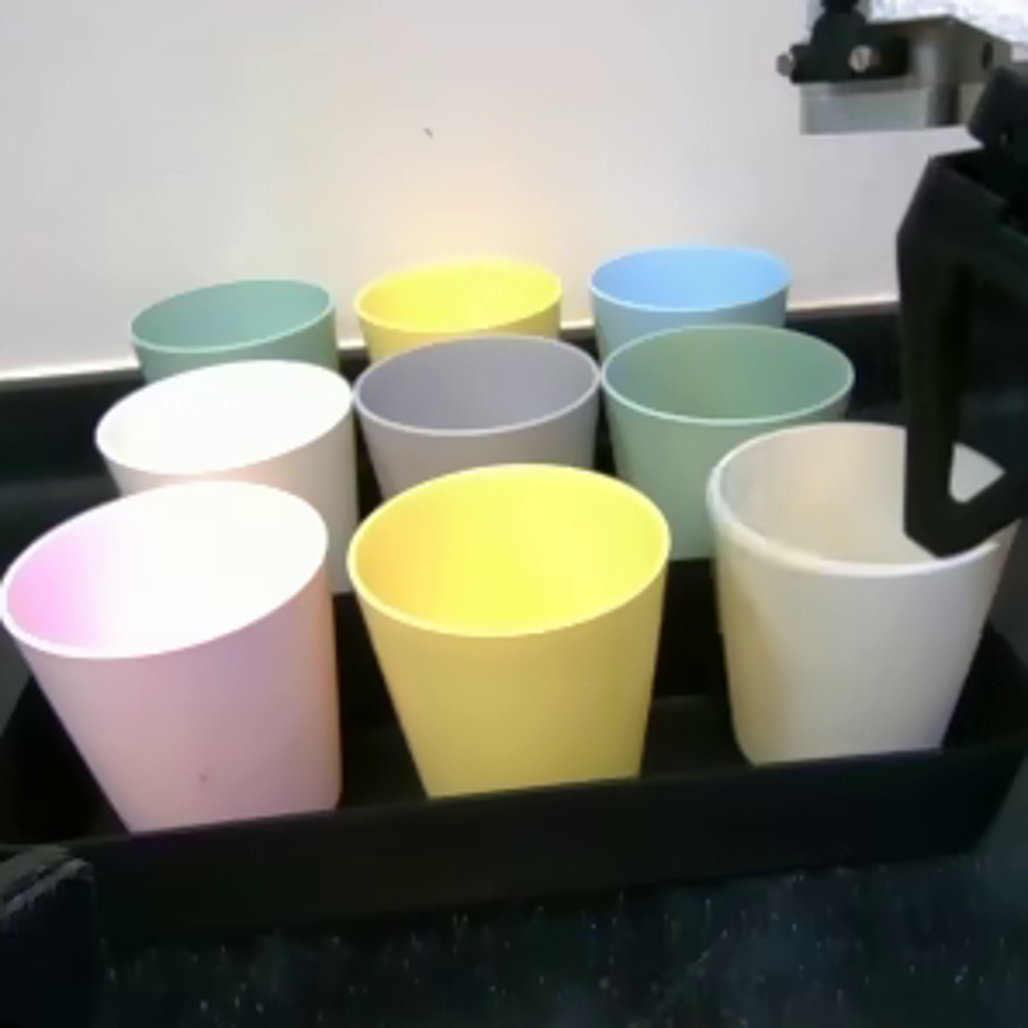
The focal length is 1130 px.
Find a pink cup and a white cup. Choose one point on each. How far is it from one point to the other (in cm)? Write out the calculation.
Pink cup: at (164, 597), depth: about 28.9 cm
White cup: at (856, 610), depth: about 25.0 cm
Offset across the image: about 16.9 cm
Depth offset = 28.9 - 25.0 = 3.9 cm
Straight-line distance = sqrt(offset across the image^2 + depth offset^2) = sqrt(16.9^2 + 3.9^2) = 17.3 cm
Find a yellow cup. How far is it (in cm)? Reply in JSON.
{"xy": [510, 555], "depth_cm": 29.5}
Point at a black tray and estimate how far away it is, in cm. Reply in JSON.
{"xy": [711, 818], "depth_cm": 27.1}
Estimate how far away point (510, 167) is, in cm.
44.9
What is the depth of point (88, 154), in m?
0.428
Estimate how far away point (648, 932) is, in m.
0.277
